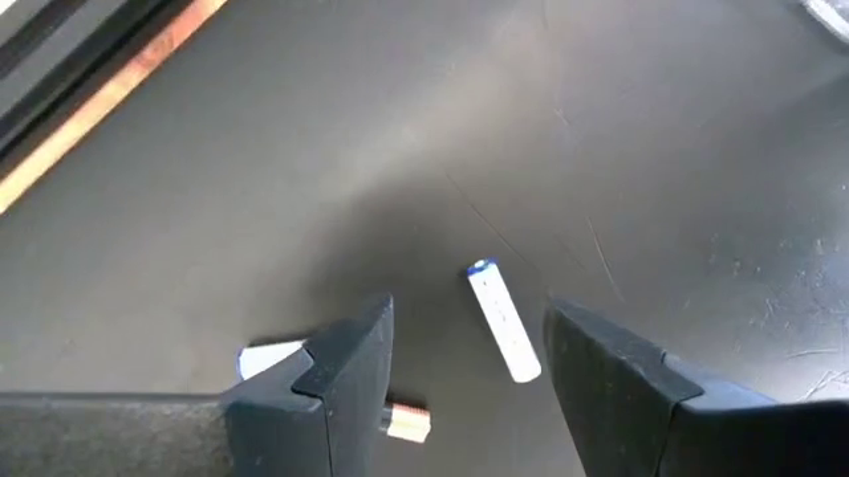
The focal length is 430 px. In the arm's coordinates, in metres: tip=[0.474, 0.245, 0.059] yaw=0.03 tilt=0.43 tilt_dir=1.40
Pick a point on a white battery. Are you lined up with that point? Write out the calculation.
White battery: pixel (484, 276)
Where the gripper would land: (445, 303)
Offset right in the picture ≈ 0.013 m
Offset up in the picture ≈ 0.010 m
Picture right, in the arm's axes = (cos(yaw), sin(yaw)) = (cos(0.03), sin(0.03)) = (1.000, 0.030)
Picture up, in the arm's axes = (-sin(yaw), cos(yaw)) = (-0.030, 1.000)
Move = offset right * picture right + offset up * picture up = 0.013 * (1.000, 0.030) + 0.010 * (-0.030, 1.000) = (0.013, 0.010) m
Target = tip + move = (0.474, 0.245) + (0.013, 0.010) = (0.487, 0.255) m
Length of the move = sqrt(0.013^2 + 0.010^2) = 0.016 m
Lined up (within 0.02 m)? 0.016 < 0.02, so yes
